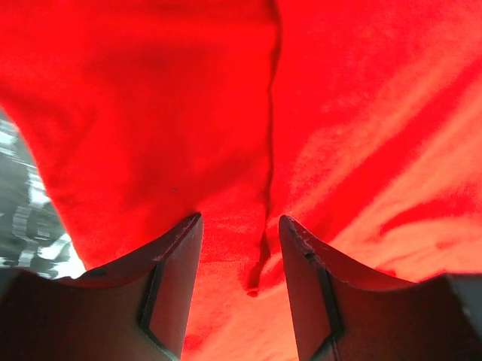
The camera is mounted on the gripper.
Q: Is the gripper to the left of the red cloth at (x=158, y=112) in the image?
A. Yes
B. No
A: B
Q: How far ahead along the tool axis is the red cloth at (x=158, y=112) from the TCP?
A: 1.8 cm
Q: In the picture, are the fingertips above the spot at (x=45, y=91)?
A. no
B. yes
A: A
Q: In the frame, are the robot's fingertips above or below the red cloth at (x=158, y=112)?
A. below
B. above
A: A
